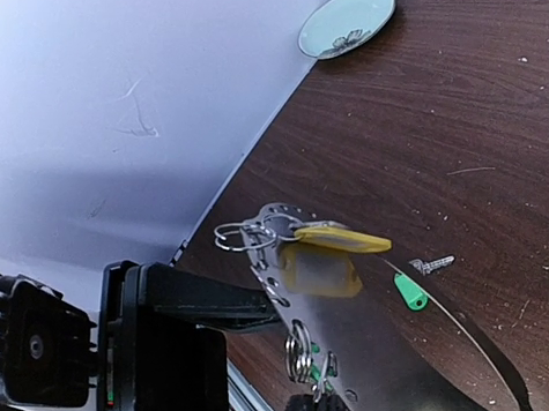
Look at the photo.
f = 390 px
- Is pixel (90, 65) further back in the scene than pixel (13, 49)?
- yes
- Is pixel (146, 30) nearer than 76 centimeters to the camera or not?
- yes
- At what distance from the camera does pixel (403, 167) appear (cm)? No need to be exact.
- 45 centimeters
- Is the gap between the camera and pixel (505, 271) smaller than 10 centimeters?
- no
